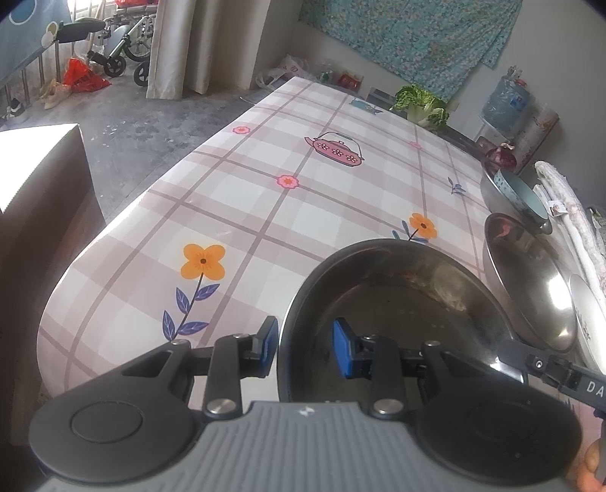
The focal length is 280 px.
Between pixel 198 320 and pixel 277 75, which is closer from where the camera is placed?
pixel 198 320

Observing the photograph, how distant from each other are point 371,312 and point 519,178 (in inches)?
16.02

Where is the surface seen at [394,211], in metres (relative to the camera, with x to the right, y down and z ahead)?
(0.093, -0.047, 0.283)

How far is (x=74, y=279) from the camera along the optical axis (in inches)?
5.59

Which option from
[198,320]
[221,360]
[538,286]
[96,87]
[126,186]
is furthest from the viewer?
[96,87]

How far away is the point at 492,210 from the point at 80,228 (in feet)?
2.51

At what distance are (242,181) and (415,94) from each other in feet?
1.89

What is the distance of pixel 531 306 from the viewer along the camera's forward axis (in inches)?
10.32

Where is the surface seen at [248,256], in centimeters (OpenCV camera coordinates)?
(-4.1, 0.0, 20.0)

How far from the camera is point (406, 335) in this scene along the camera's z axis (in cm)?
18.1

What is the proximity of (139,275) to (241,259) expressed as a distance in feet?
0.24

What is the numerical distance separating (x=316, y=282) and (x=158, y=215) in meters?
0.14

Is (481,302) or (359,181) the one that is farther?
(359,181)

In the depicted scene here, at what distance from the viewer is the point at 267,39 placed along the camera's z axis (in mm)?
1279

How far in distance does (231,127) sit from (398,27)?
1895 millimetres

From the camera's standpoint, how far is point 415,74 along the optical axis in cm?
158.7

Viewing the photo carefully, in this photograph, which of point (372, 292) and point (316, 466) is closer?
point (316, 466)

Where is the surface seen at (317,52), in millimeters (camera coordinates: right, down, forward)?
(91, -1480, 1655)

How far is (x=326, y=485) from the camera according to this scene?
0.122ft

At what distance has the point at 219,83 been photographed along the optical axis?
1441mm

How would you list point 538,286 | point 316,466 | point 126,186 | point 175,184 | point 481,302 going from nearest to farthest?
point 316,466
point 481,302
point 175,184
point 538,286
point 126,186

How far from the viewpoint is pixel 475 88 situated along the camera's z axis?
1500 mm

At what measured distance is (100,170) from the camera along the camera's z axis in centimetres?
81.7
